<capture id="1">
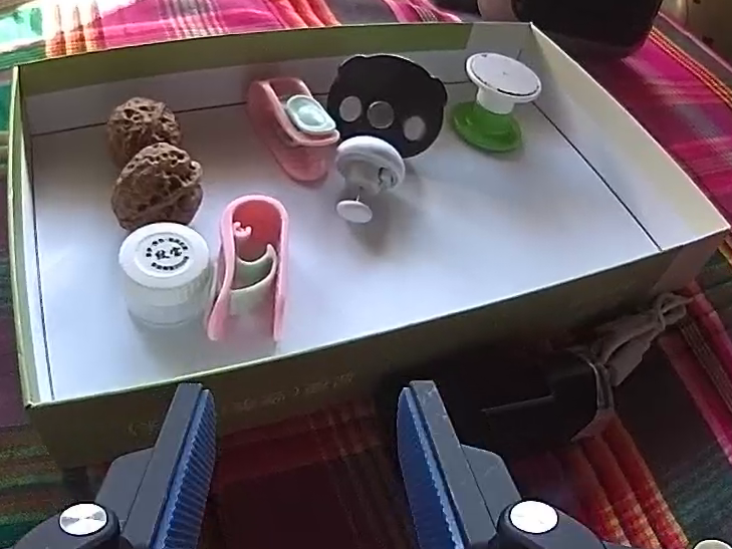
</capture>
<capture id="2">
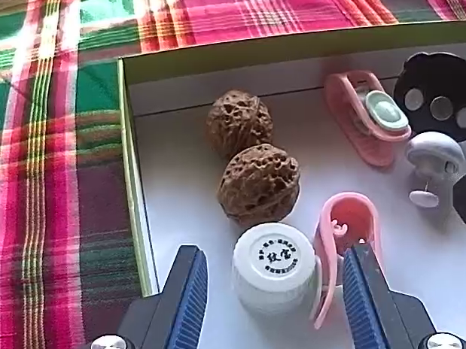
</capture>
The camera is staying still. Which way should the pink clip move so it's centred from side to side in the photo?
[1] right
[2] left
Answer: [2]
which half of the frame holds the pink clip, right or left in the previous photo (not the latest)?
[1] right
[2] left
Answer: [2]
